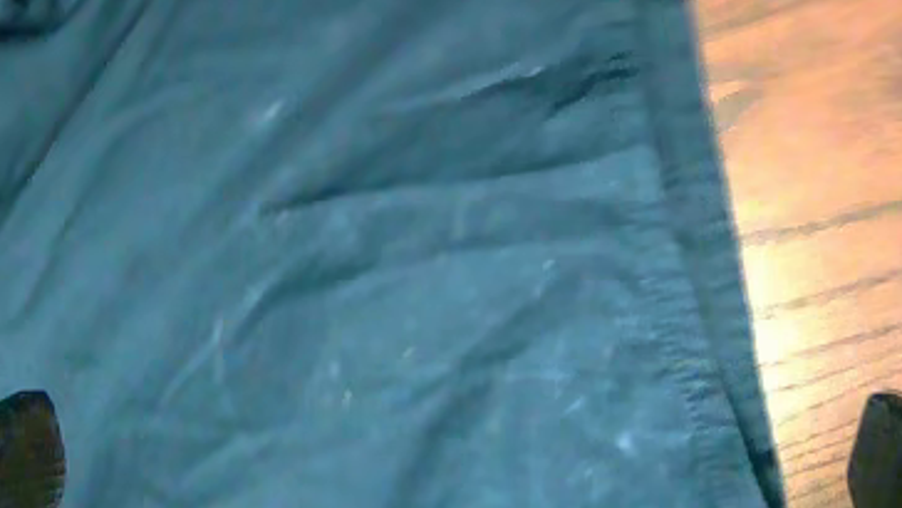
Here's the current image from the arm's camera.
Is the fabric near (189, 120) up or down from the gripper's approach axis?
Down.

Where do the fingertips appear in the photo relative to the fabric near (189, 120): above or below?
Below.

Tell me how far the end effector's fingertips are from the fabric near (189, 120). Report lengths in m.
0.193 metres.

